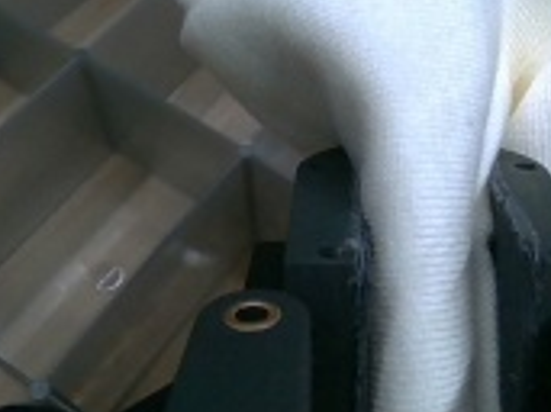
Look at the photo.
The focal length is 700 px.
Question: How much greater is the camera distance to the spot at (x=66, y=339) than to the spot at (x=330, y=352)?
Answer: about 14.1 cm

Question: Work out how far the white cloth at (x=430, y=94) is from the camera's viewpoint.
Answer: about 8.9 cm

Question: Could you check which is nearer to the camera, the spot at (x=414, y=111) or the spot at (x=133, y=165)?
Answer: the spot at (x=414, y=111)

Question: depth from camera for the spot at (x=333, y=336)
Answer: about 7.7 cm

Question: Could you estimate how far the spot at (x=114, y=156) is from the camera?
Answer: about 24.7 cm

Question: Does the spot at (x=159, y=168) lie beyond 10 cm of the camera? Yes or no?
Answer: yes

